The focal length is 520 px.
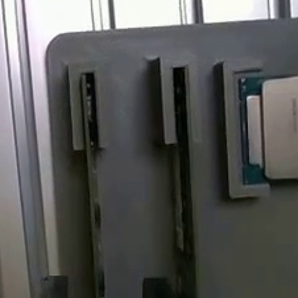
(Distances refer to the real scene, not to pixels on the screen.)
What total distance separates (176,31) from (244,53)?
32mm

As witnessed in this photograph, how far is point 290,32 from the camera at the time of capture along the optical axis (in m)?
0.240

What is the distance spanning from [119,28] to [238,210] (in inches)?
3.82

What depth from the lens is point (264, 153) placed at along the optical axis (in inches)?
8.92

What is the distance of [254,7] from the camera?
0.800 ft

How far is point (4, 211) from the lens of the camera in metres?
0.231

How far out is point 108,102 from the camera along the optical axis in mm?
229

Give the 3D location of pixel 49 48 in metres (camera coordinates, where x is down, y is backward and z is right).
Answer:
(-0.045, -0.226, -0.044)

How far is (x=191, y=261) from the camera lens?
21.6 centimetres

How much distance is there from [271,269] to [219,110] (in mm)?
76

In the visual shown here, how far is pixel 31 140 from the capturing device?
232mm

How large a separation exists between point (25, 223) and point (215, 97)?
0.102 m

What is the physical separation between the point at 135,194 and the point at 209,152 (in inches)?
1.47

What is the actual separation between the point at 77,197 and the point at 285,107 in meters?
0.096

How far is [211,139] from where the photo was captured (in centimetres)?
23.5

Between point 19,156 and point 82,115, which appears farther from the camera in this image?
point 19,156

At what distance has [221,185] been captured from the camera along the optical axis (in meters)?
0.238

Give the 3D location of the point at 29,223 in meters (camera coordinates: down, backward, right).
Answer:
(0.034, -0.234, -0.055)

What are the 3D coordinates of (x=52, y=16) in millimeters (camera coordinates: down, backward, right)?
(-60, -230, -44)
